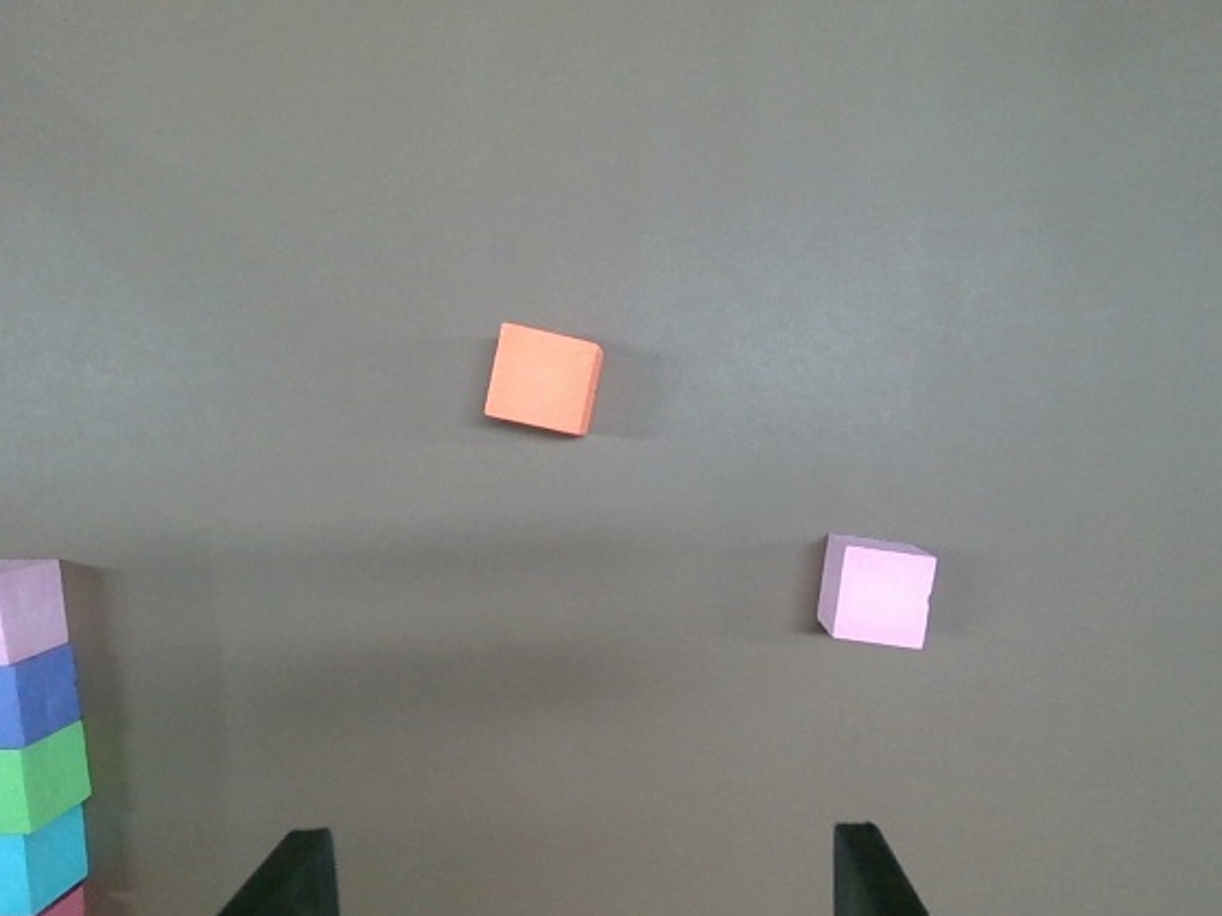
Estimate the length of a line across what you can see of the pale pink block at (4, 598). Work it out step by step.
Actual size ≈ 7.1 cm
Endpoints: (4, 560), (4, 663)
Apparent size = 663 − 560 = 103 px
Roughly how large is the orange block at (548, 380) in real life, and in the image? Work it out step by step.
Actual size ≈ 6.5 cm
Endpoints: (494, 369), (595, 390)
Apparent size = √((595 − 494)² + (390 − 369)²) = 103 px
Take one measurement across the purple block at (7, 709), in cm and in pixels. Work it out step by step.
Actual size ≈ 5.5 cm
Endpoints: (0, 668), (14, 747)
Apparent size = √((14 − 0)² + (747 − 668)²) = 80 px
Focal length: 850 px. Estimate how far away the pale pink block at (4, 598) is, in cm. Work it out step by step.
Distance = focal length × actual size ÷ apparent size = 850 × 7.1 ÷ 103 = 58.6 cm
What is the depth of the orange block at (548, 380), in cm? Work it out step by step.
Distance = focal length × actual size ÷ apparent size = 850 × 6.5 ÷ 103 = 53.6 cm
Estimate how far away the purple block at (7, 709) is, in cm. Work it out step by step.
Distance = focal length × actual size ÷ apparent size = 850 × 5.5 ÷ 80 = 58.4 cm
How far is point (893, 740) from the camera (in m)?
0.618
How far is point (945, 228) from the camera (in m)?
0.574
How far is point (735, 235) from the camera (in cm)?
57.7
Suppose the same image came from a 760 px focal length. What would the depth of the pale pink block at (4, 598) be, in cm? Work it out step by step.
Distance = focal length × actual size ÷ apparent size = 760 × 7.1 ÷ 103 = 52.4 cm
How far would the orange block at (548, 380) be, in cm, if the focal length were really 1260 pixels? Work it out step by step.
Distance = focal length × actual size ÷ apparent size = 1260 × 6.5 ÷ 103 = 79.5 cm
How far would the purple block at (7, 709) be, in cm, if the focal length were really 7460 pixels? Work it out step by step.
Distance = focal length × actual size ÷ apparent size = 7460 × 5.5 ÷ 80 = 512.9 cm
